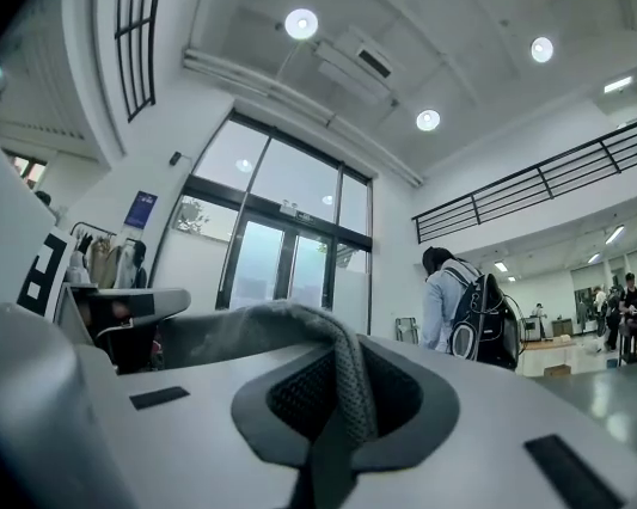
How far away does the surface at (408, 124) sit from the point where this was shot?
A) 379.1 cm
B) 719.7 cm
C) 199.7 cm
A
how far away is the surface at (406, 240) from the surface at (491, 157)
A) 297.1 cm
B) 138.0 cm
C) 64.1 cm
A
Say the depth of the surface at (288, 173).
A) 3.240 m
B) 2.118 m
A
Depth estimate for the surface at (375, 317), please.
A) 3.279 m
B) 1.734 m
A
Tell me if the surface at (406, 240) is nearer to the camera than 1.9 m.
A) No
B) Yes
A
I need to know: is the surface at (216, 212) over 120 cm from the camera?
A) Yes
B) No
A
